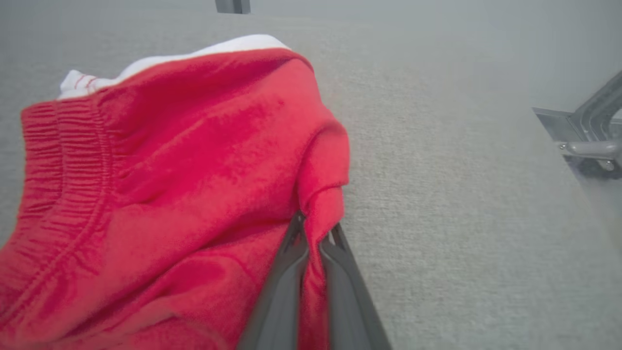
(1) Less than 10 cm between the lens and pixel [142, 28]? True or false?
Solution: false
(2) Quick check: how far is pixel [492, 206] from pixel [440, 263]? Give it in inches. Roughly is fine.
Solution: 2 in
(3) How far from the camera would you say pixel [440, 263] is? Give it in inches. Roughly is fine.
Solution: 5 in
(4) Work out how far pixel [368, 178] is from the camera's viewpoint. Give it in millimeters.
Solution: 145 mm
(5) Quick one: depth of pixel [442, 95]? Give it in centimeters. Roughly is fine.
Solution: 21 cm
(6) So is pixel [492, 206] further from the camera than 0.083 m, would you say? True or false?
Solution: true
